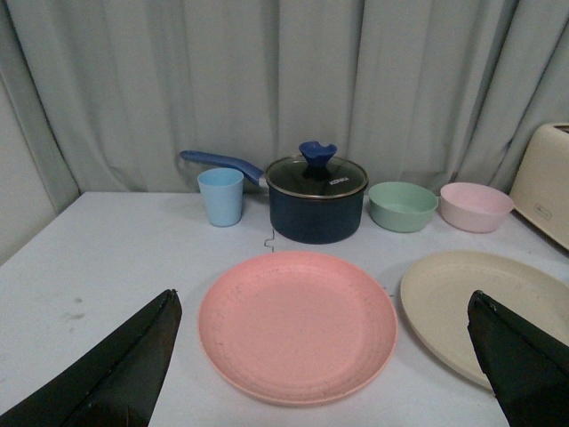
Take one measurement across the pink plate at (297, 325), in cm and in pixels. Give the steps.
Actual size ≈ 21.9 cm
Opposite edges: (199, 329), (396, 329)
Size in pixels = 396 - 199 = 197 px
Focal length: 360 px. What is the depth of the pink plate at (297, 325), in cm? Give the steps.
Distance from the camera = focal length × actual size / size in pixels = 360 × 21.9 / 197 = 40.0 cm
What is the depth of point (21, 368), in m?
0.381
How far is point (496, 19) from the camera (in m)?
0.521
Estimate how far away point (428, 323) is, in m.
0.410
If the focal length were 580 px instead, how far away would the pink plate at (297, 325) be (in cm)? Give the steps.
Distance from the camera = focal length × actual size / size in pixels = 580 × 21.9 / 197 = 64.5 cm
